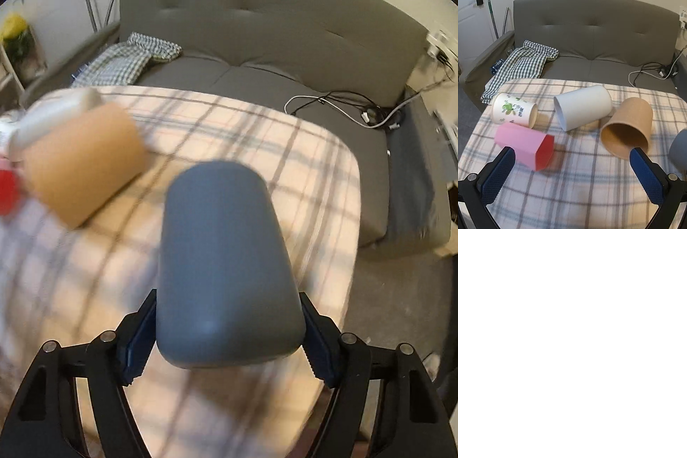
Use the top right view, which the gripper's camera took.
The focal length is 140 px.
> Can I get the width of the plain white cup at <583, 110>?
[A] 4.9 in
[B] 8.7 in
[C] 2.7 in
C
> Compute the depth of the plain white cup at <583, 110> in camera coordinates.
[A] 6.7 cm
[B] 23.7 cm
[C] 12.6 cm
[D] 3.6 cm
B
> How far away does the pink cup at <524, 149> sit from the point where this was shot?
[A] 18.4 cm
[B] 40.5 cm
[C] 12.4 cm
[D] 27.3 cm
A
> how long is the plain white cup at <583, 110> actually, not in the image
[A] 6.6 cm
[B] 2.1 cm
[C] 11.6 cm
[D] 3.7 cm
C
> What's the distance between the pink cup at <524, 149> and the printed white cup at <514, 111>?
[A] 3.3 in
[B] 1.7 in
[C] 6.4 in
A
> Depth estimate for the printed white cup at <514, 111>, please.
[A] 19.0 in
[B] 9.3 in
B
